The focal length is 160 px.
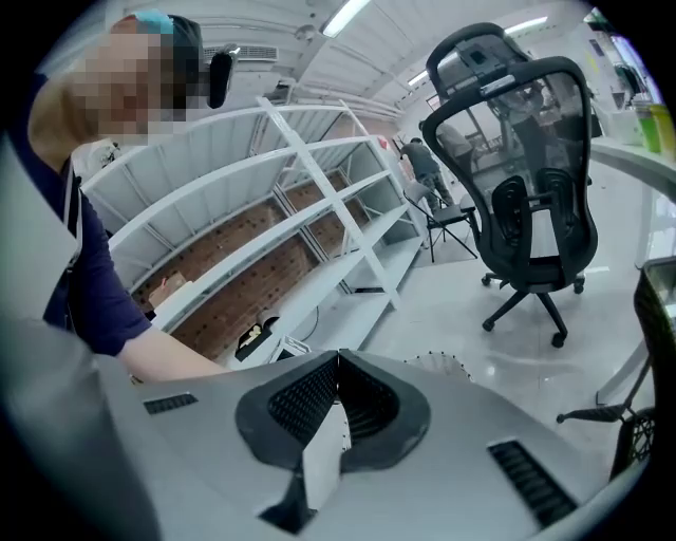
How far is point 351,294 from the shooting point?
1620 mm

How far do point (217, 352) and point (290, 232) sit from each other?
1.187 metres

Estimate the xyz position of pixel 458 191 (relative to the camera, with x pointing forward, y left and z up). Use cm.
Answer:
(306.2, -283.9, 185.8)

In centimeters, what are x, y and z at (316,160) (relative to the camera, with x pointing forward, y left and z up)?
(130.2, 21.7, 101.6)

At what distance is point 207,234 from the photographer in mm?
1042

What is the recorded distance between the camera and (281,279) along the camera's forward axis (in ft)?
4.569

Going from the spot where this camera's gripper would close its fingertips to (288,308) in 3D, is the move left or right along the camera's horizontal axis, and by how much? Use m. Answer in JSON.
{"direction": "left", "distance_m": 0.308}

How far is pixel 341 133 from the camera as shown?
2.147 meters

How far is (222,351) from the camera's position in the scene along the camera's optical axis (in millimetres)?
1005

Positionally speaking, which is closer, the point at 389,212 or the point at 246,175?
the point at 246,175

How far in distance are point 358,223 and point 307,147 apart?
3.886 feet

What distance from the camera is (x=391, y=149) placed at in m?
1.739

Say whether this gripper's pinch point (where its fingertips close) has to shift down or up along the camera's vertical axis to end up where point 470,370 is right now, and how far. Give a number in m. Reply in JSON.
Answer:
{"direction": "down", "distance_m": 0.425}

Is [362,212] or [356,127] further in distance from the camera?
[362,212]

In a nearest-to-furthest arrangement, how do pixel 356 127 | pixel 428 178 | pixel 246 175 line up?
pixel 246 175, pixel 356 127, pixel 428 178

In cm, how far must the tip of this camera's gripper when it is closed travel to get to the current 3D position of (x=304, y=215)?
87.2

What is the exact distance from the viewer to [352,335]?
1.069 meters

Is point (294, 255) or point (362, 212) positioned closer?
point (294, 255)

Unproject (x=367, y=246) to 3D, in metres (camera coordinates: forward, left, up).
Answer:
(1.138, -0.198, 0.166)

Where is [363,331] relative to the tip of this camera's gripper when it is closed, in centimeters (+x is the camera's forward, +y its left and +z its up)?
(97.3, -17.7, -38.3)

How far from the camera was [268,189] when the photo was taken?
48.13 inches

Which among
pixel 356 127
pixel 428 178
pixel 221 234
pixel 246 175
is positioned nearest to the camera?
pixel 246 175

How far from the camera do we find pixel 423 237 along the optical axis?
1.706 m

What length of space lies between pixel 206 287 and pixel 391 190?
193.9 cm

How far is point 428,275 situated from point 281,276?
1351 millimetres

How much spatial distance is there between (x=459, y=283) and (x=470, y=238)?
67.3cm

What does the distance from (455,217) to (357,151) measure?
4.367 ft
